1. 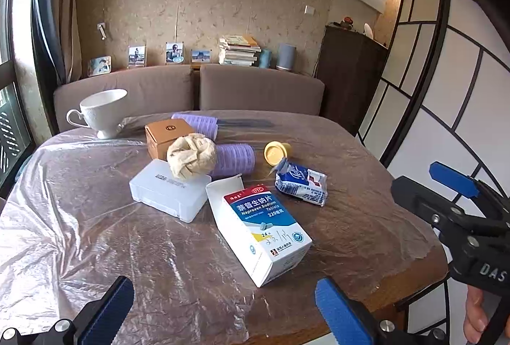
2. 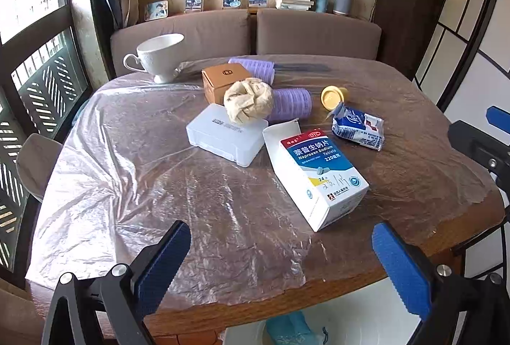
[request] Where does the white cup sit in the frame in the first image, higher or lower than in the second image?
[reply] Lower.
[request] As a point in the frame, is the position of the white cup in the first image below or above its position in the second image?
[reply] Below.
